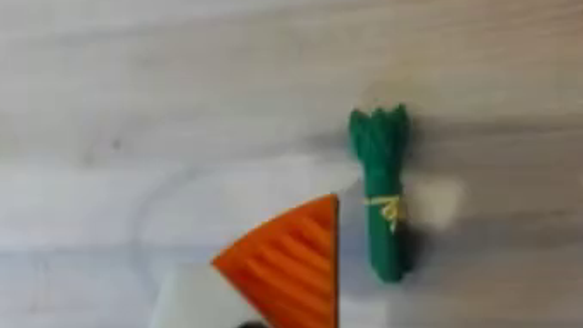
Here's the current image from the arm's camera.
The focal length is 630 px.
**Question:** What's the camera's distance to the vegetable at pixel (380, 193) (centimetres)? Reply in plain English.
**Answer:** It's roughly 34.9 centimeters from the lens.

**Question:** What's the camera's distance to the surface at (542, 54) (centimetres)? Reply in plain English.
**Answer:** It's roughly 35.3 centimeters from the lens.

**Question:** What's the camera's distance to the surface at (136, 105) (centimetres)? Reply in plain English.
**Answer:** It's roughly 40.4 centimeters from the lens.

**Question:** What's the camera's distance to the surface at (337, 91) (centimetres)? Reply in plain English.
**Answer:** It's roughly 37.7 centimeters from the lens.

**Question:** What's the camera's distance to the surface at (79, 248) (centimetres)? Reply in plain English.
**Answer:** It's roughly 41.0 centimeters from the lens.

